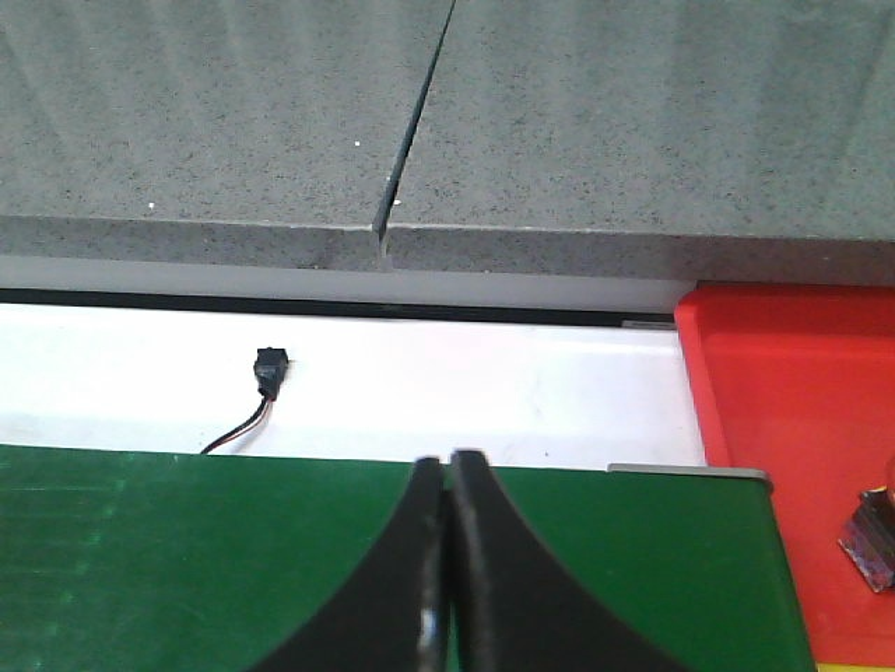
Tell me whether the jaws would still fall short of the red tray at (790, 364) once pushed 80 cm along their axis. No
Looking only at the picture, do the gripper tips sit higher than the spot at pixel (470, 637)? Yes
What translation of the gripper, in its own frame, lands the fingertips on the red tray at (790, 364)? 23.7 cm right; 12.8 cm down; 34.6 cm forward
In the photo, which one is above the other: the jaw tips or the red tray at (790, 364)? The red tray at (790, 364)
